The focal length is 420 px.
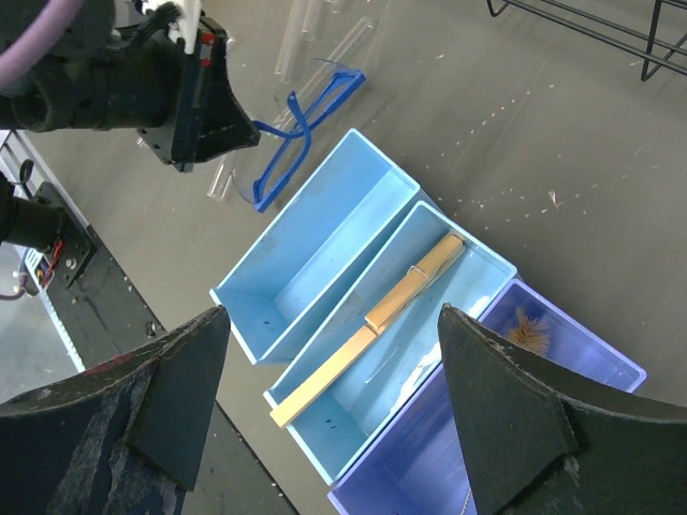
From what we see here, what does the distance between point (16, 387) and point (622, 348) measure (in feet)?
2.287

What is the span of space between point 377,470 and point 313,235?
0.611 ft

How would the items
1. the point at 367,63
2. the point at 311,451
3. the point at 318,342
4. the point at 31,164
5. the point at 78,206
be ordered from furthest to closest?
the point at 31,164 > the point at 78,206 > the point at 367,63 > the point at 318,342 > the point at 311,451

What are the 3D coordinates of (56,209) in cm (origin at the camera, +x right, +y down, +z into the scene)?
(-40.1, -7.2, 58.2)

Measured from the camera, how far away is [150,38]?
0.844 ft

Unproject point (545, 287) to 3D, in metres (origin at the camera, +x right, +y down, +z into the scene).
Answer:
(0.137, 0.018, 0.284)

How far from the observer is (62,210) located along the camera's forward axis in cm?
58.8

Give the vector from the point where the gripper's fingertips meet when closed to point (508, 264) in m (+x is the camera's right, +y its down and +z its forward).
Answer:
(0.093, -0.018, 0.078)

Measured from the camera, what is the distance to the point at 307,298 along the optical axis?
1.210 ft

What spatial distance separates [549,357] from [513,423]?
0.682ft

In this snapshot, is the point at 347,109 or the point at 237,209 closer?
the point at 347,109

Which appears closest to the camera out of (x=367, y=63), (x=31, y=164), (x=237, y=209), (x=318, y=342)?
(x=318, y=342)

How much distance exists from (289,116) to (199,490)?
1.217ft

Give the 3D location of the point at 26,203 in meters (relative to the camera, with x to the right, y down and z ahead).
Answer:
(-0.417, -0.076, 0.547)

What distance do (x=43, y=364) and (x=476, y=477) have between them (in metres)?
0.614

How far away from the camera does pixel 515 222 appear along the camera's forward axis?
30.2cm

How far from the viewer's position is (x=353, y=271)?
28.5 centimetres

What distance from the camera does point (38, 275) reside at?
597 millimetres

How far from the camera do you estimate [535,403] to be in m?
0.077

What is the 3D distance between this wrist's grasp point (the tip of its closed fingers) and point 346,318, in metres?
0.138

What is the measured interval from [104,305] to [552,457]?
55.0cm

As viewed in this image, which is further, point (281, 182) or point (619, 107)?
point (281, 182)

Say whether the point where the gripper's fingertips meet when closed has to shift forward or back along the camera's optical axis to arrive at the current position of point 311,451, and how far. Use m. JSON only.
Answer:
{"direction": "forward", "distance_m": 0.110}

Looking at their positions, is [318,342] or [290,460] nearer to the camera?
[318,342]

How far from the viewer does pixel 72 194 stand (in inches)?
23.95

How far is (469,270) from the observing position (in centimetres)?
30.5

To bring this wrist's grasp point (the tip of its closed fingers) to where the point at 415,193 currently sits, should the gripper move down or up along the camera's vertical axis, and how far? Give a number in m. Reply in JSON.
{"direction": "up", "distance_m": 0.063}
